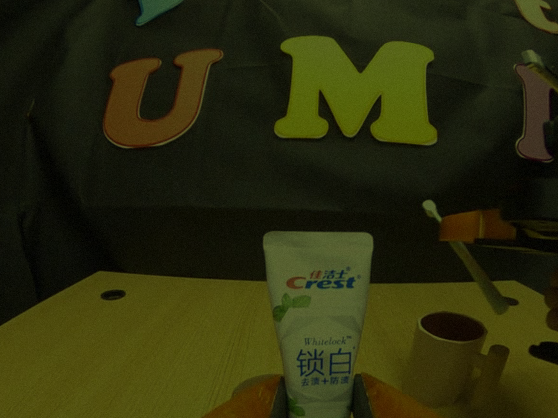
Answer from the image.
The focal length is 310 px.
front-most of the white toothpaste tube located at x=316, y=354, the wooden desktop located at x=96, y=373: The white toothpaste tube
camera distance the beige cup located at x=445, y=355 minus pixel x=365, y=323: -22.0 centimetres
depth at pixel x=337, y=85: 59.1 centimetres
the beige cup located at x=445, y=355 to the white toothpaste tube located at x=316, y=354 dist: 19.0 centimetres
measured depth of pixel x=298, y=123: 60.2 centimetres
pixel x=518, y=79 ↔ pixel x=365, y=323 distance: 77.2 centimetres
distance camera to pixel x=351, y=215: 59.8 centimetres
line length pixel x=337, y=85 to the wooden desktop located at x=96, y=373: 69.4 centimetres
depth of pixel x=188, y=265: 62.2 centimetres
